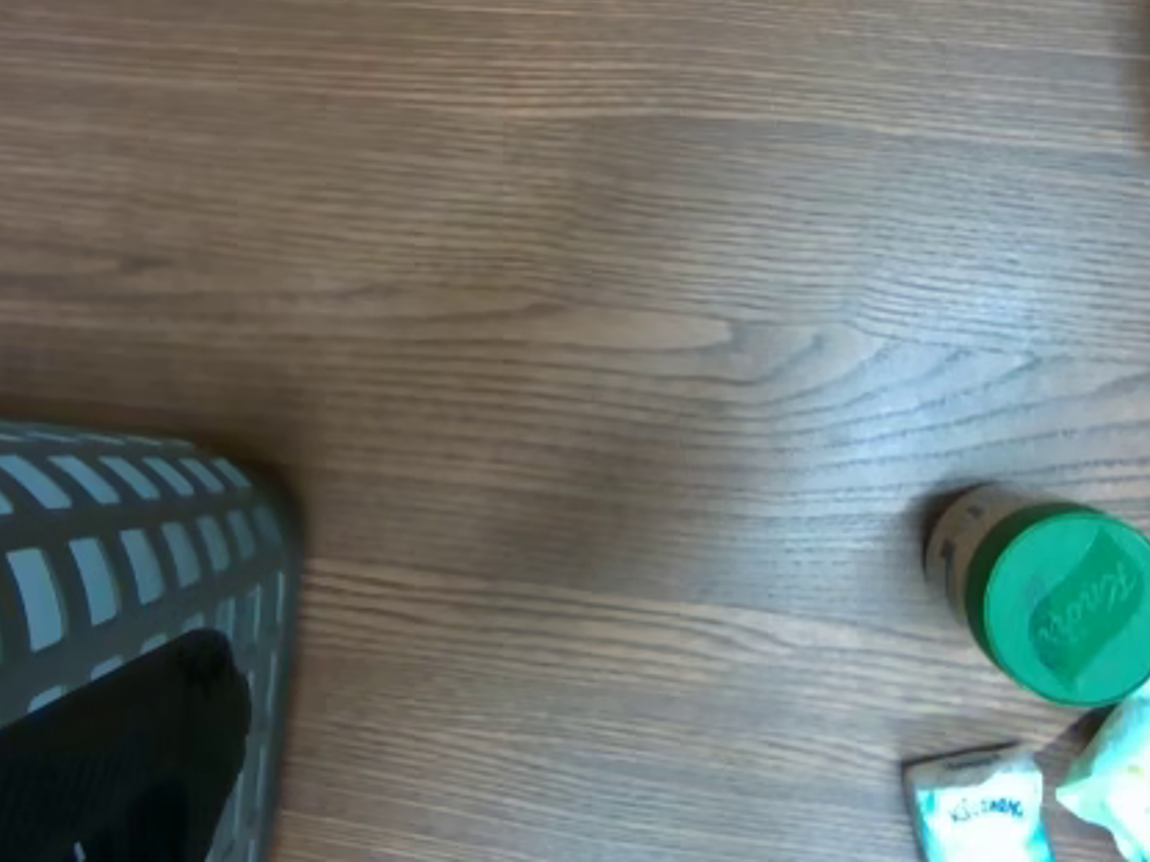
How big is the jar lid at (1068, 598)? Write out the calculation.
Real size: about 6.4 cm
Edge pixels: (1009, 538), (1145, 675)
Apparent size = sqrt((1145 - 1009)^2 + (675 - 538)^2) = 193 px
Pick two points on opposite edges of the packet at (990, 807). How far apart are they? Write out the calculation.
Real size: about 5.1 cm
Edge pixels: (912, 818), (1041, 801)
Apparent size = sqrt((1041 - 912)^2 + (818 - 801)^2) = 130 px
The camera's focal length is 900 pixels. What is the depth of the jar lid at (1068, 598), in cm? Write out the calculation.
Depth = focal length * real size / apparent size = 900 * 6.4 / 193 = 29.8 cm
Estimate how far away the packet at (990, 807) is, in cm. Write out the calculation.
Depth = focal length * real size / apparent size = 900 * 5.1 / 130 = 35.3 cm
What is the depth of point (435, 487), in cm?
39.1
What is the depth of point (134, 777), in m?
0.074
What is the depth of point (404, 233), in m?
0.394
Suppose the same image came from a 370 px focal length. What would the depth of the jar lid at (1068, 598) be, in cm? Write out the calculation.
Depth = focal length * real size / apparent size = 370 * 6.4 / 193 = 12.3 cm
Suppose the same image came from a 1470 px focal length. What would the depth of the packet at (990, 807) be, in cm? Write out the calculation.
Depth = focal length * real size / apparent size = 1470 * 5.1 / 130 = 57.7 cm
